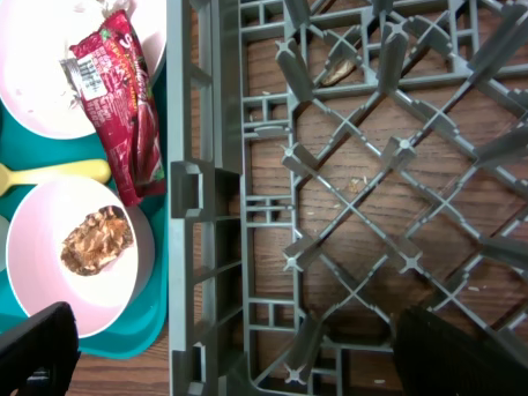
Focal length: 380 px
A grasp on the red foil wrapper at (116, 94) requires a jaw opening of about 4.8 cm.
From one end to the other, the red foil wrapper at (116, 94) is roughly 12.5 cm.
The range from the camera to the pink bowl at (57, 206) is 30.4 cm.
